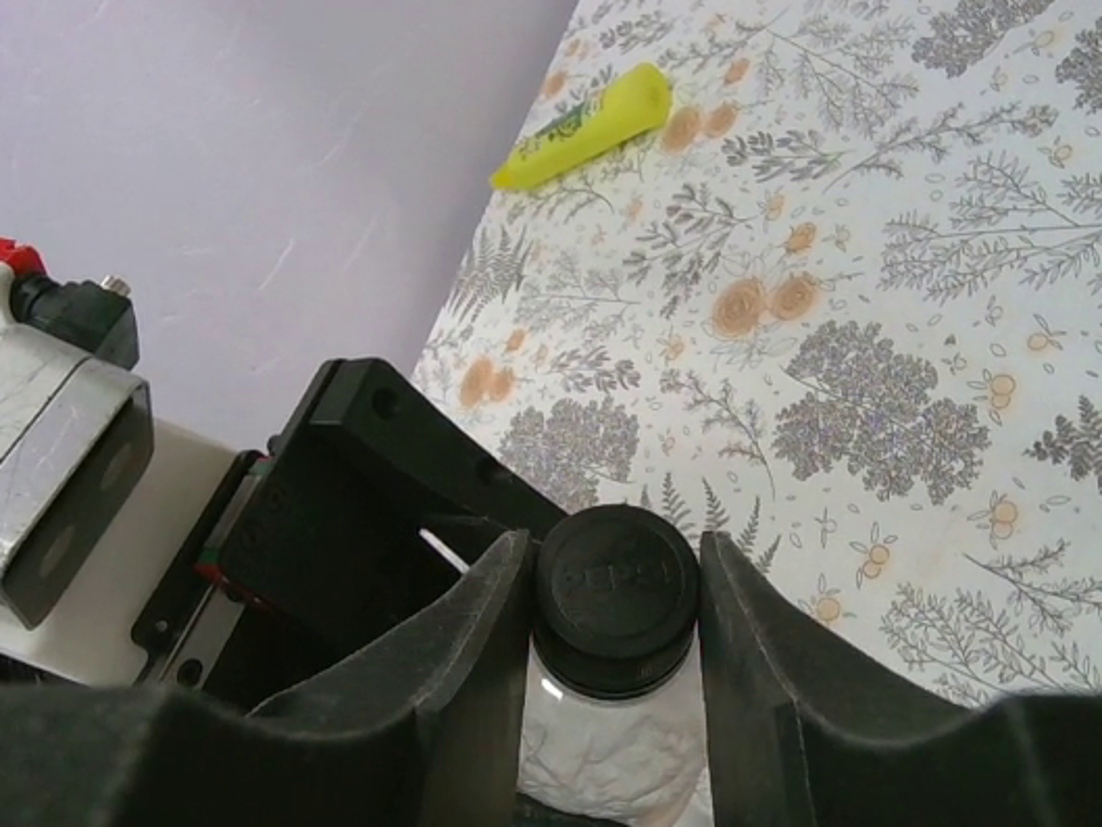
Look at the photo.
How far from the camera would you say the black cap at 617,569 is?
13.7 cm.

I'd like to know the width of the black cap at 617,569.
2.6 cm.

